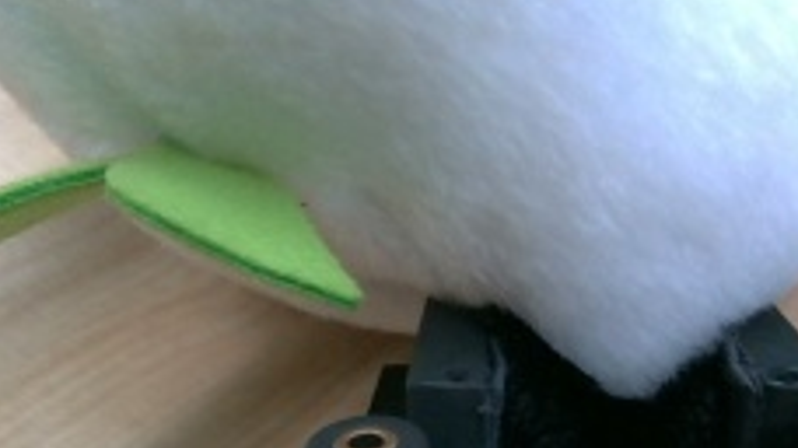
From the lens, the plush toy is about 75mm away.
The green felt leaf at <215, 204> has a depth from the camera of 82mm.
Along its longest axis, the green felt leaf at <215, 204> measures 28mm.
